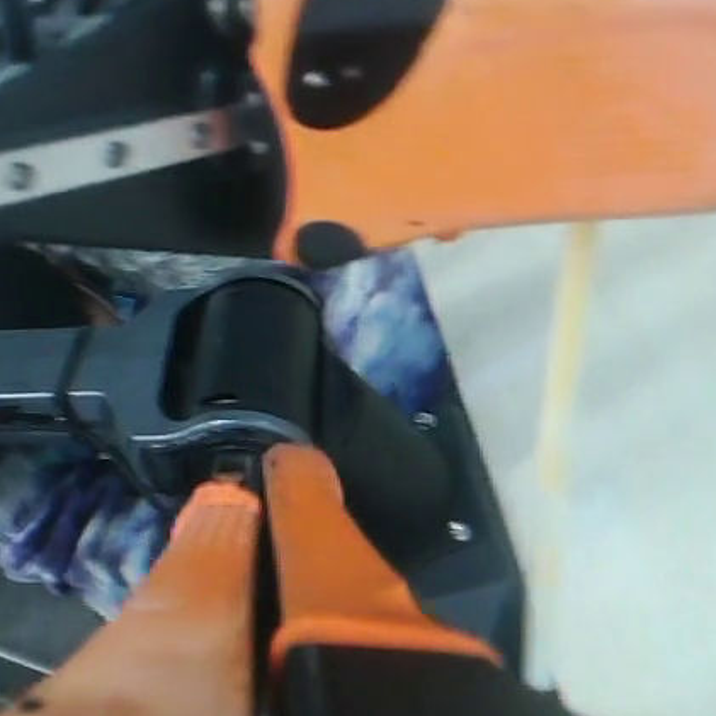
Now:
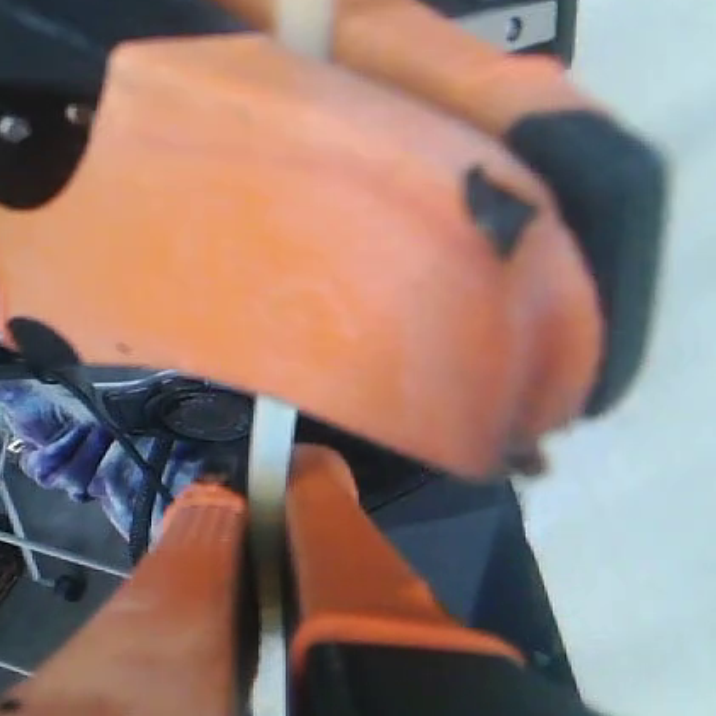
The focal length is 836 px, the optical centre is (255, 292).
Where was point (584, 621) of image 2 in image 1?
[592, 692]
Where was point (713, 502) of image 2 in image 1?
[711, 575]
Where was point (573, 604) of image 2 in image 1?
[582, 675]
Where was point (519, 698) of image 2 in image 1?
on the gripper
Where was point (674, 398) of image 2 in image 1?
[670, 479]
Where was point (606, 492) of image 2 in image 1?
[609, 567]
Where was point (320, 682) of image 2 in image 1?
on the gripper
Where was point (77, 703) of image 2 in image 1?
on the gripper
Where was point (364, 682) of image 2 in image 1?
on the gripper
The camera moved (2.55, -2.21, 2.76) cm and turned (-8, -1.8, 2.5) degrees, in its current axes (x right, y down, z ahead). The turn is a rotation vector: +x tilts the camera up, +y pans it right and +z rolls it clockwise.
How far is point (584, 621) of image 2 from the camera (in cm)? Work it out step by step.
In image 1: (592, 692)
Lens distortion: small
Without the rotation = (592, 692) rotated by (8, 1.8, -2.5) degrees = (618, 546)
Shift in y = 546 - 621 = -75 px
Pixels from centre = 546 - 292 = 254 px
Depth = (focal length * move down - pixels from centre * move ahead) / shift = (836 * (-2.21) - 254 * 2.76) / (-75) = (-1847.56 - 701.04) / (-75) = -2548.6 / (-75) = 34.0 cm
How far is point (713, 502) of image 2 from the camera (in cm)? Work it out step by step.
In image 1: (711, 575)
Lens distortion: small
Without the rotation = (711, 575) rotated by (8, 1.8, -2.5) degrees = (738, 434)
Shift in y = 434 - 502 = -68 px
Pixels from centre = 434 - 292 = 142 px
Depth = (focal length * move down - pixels from centre * move ahead) / shift = (836 * (-2.21) - 142 * 2.76) / (-68) = (-1847.56 - 391.92) / (-68) = -2239.48 / (-68) = 32.9 cm
